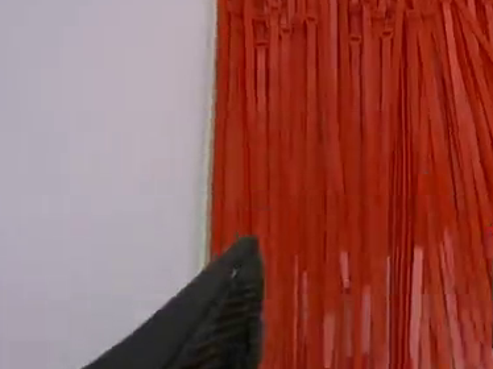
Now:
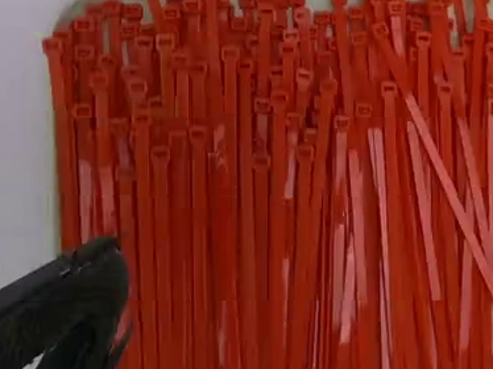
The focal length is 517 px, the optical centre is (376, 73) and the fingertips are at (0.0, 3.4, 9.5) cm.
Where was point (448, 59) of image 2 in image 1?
out of view
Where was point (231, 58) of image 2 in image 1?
out of view
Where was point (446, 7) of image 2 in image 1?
out of view
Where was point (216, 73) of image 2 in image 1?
out of view
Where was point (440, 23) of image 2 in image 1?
out of view
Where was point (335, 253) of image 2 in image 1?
[412, 97]
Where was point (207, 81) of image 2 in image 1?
out of view
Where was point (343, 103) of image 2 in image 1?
[412, 5]
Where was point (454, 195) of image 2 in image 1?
out of view
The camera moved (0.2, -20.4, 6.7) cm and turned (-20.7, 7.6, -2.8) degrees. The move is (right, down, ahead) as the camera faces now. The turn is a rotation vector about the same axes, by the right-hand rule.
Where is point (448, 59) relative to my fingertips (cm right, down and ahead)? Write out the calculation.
In image 1: out of view, so can't triangulate
Depth by eye ≈ 30.2 cm
Right of the camera = (x - centre x) × depth / focal length = (448 - 376) × 30.2 / 517 = 4.2 cm
Down from the camera = (y - centre y) × depth / focal length = (59 - 73) × 30.2 / 517 = -0.8 cm
Offset = (right, down, depth) - fingertips = (4.2, -0.8, 30.2) - (0.0, 3.4, 9.5) = (4.2, -4.2, 20.7) cm
Between the fingers? no
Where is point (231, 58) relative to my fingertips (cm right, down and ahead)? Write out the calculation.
In image 1: out of view, so can't triangulate
Depth by eye ≈ 27.5 cm
Right of the camera = (x - centre x) × depth / focal length = (231 - 376) × 27.5 / 517 = -7.7 cm
Down from the camera = (y - centre y) × depth / focal length = (58 - 73) × 27.5 / 517 = -0.8 cm
Offset = (right, down, depth) - fingertips = (-7.7, -0.8, 27.5) - (0.0, 3.4, 9.5) = (-7.7, -4.2, 18.0) cm
Between the fingers? no
